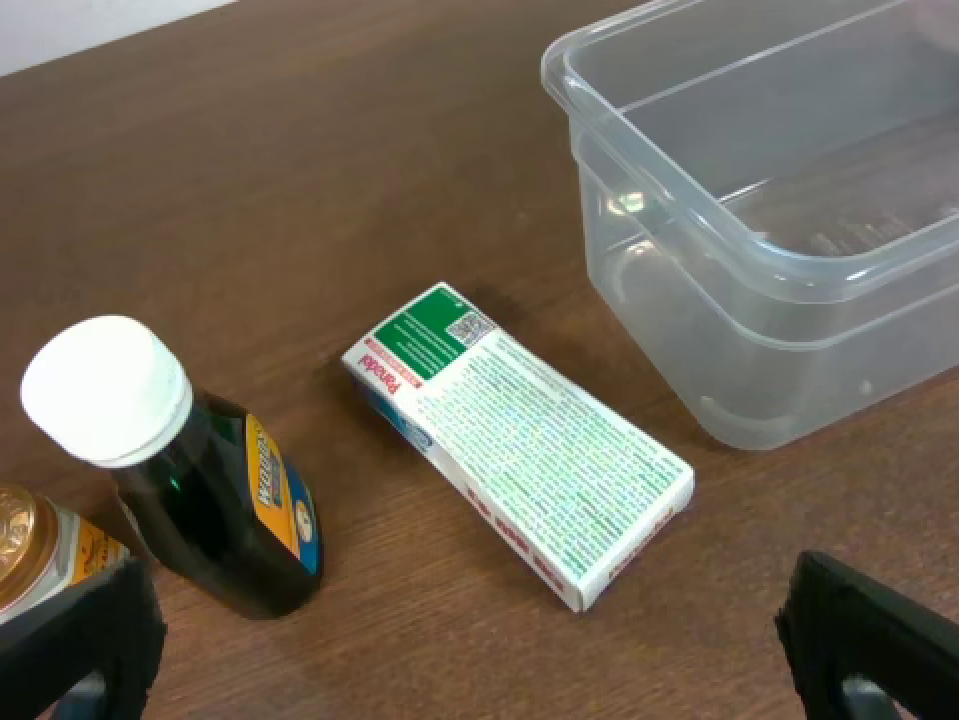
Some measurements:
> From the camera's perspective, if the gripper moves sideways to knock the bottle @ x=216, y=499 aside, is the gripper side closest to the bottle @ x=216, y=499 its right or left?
Left.
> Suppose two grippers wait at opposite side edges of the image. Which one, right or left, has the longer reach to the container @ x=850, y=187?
Left.
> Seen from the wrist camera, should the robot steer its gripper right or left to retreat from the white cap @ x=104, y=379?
Right.
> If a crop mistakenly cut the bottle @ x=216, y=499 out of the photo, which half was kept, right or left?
Right.
